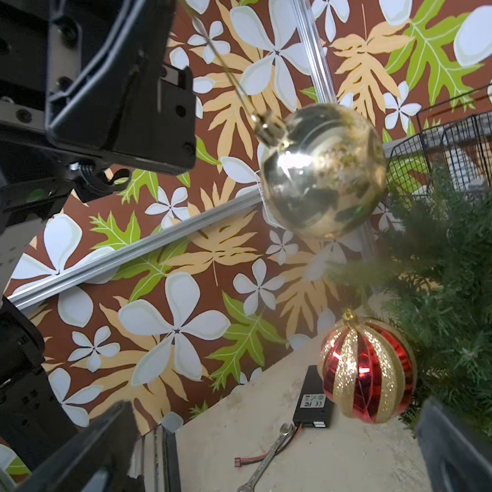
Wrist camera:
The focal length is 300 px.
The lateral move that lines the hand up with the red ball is 6.4 centimetres right.
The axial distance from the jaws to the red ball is 9.2 centimetres.
